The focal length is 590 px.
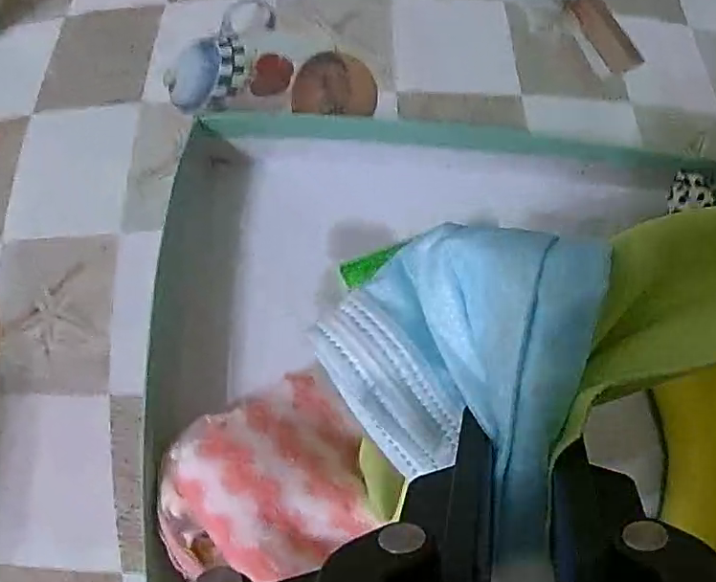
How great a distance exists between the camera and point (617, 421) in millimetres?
214

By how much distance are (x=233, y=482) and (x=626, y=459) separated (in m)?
0.15

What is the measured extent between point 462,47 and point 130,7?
0.18 metres

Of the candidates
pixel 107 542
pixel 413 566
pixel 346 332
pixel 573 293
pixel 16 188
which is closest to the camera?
pixel 413 566

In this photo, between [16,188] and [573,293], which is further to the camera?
[16,188]

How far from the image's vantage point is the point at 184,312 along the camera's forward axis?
224mm

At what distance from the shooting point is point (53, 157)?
0.25m

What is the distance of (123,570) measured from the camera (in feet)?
0.63

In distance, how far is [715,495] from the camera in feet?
0.58

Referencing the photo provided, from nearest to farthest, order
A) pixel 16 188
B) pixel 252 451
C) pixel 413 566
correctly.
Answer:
pixel 413 566, pixel 252 451, pixel 16 188

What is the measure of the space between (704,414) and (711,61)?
23.2 centimetres

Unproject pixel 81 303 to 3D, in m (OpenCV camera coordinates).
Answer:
(-0.117, 0.006, 0.227)

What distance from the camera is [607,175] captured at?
0.807 ft

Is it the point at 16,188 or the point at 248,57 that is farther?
the point at 248,57

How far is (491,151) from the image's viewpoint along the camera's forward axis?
0.24 meters

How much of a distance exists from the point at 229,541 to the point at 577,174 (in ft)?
0.68

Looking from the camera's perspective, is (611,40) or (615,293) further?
(611,40)

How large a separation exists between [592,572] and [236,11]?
0.30 m

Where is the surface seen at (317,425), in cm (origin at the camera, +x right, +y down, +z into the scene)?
(-1.4, 4.2, 18.2)

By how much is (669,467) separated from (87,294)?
9.54 inches

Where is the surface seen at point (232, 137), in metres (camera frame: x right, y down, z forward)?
(-0.053, -0.061, 0.231)

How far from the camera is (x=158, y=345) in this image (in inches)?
7.79

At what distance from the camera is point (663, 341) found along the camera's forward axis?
0.10 m
